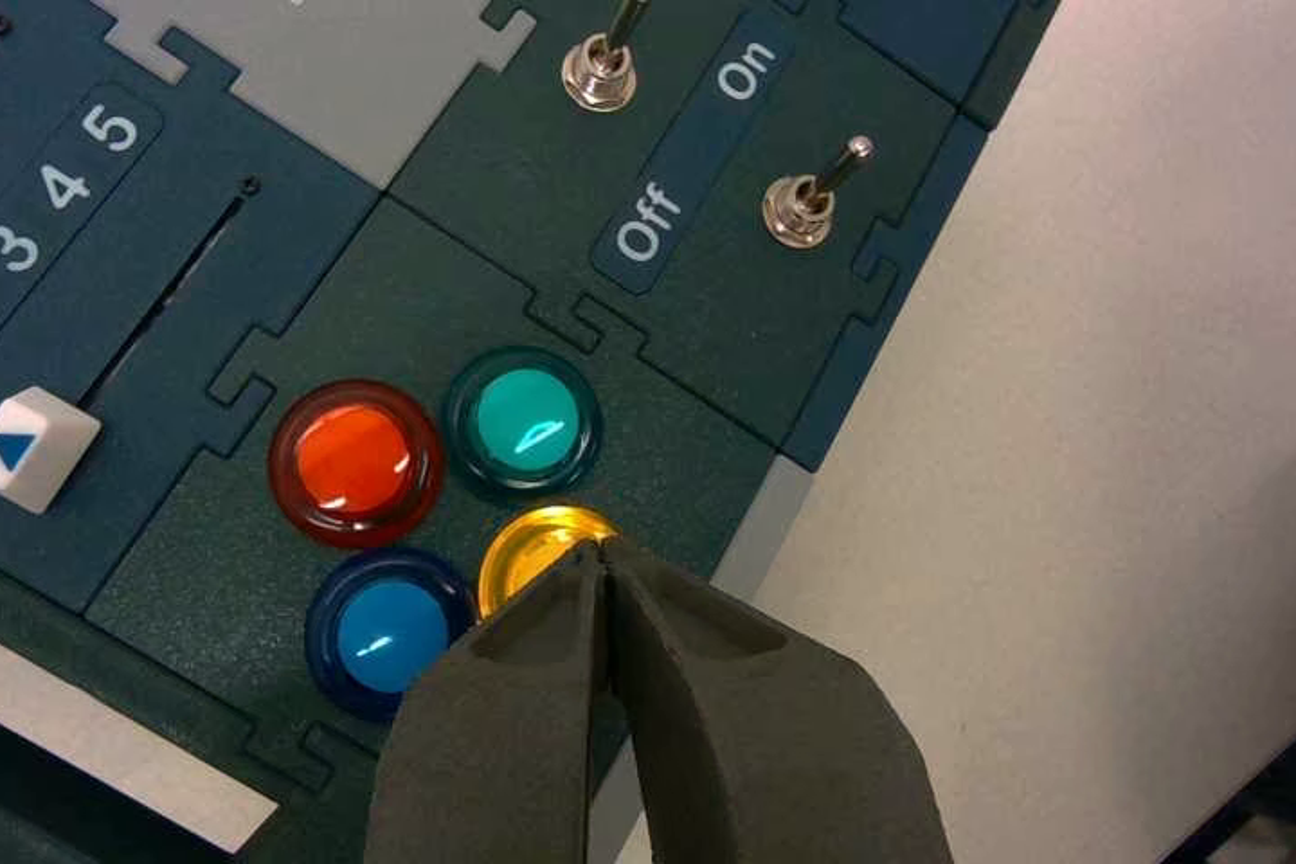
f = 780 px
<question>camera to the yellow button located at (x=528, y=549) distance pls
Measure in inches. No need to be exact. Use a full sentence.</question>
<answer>In this image, the depth of the yellow button located at (x=528, y=549) is roughly 6 inches.</answer>
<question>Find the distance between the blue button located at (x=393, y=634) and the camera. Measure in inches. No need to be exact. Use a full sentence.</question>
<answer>The z-distance from the camera to the blue button located at (x=393, y=634) is 6 inches.</answer>
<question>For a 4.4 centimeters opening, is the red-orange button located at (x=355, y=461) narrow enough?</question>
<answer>yes</answer>
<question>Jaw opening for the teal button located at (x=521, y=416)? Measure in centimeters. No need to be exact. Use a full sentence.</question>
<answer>To fit around the teal button located at (x=521, y=416), the fingers should spread 3 centimeters.</answer>
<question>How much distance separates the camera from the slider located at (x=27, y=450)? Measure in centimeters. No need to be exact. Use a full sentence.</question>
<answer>Measured from the camera, the slider located at (x=27, y=450) is 13 centimeters away.</answer>
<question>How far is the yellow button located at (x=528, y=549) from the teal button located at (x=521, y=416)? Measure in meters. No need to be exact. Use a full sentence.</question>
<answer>The vector from the yellow button located at (x=528, y=549) to the teal button located at (x=521, y=416) has a length of 0.03 meters.</answer>
